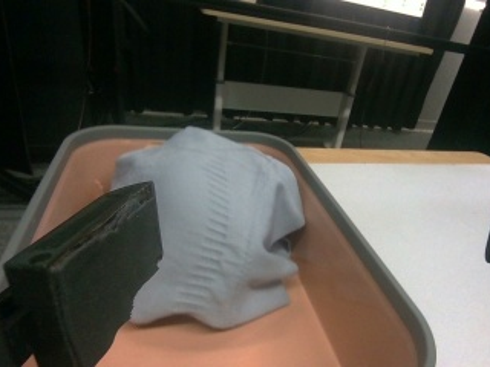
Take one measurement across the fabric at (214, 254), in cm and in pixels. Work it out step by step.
Physical size: about 16.2 cm
Endpoints: (199, 129), (224, 327)
Size in the image = sqrt((224 - 199)^2 + (327 - 129)^2) = 200 px
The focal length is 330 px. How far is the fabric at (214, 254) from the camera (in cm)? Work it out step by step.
Depth = focal length * physical size / size in the image = 330 * 16.2 / 200 = 26.7 cm
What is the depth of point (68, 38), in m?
1.215
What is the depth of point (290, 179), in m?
0.281
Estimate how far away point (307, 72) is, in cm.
201.9
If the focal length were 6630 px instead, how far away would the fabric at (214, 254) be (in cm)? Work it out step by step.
Depth = focal length * physical size / size in the image = 6630 * 16.2 / 200 = 537.0 cm
